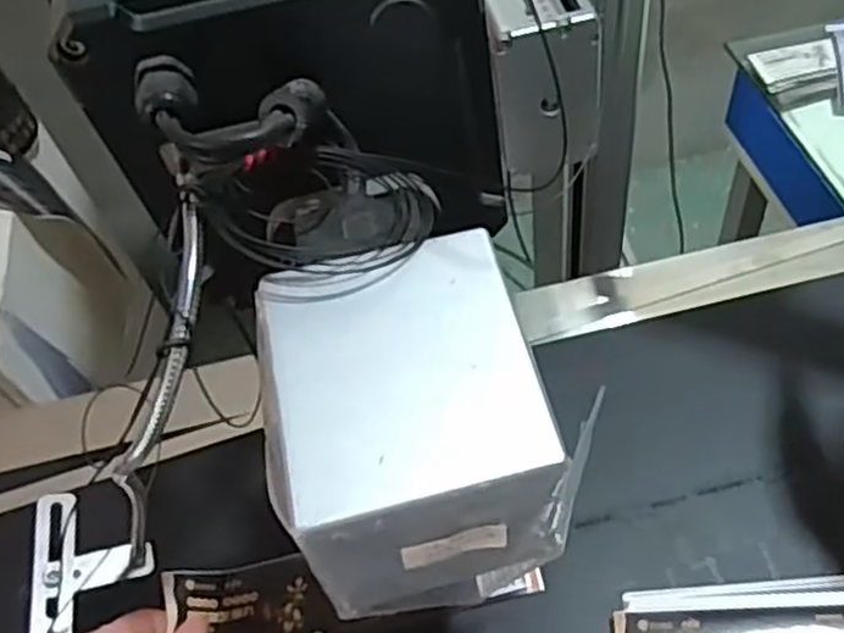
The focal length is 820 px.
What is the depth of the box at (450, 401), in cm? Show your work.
Edges: (429, 241), (429, 610)
Actual size ≈ 15.2 cm
Size in the image = 610 - 241 = 369 px
Distance from the camera = focal length · actual size / size in the image = 820 · 15.2 / 369 = 33.8 cm
